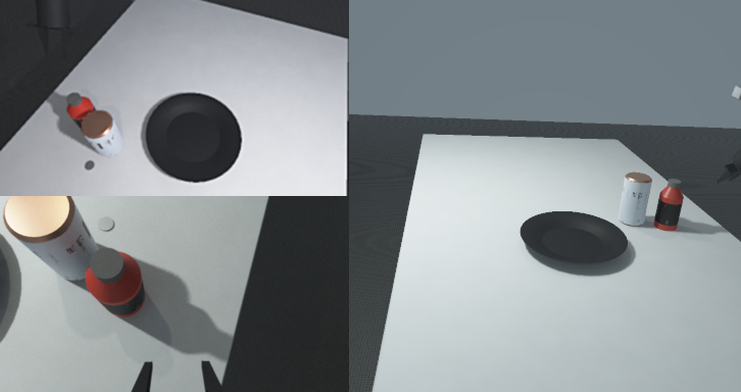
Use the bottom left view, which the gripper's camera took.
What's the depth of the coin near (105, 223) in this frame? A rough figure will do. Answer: 37 centimeters.
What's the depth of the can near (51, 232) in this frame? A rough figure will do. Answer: 23 centimeters.
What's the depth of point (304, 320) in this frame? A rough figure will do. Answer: 121 centimeters.
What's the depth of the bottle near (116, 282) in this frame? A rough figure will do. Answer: 24 centimeters.
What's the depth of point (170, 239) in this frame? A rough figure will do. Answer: 37 centimeters.
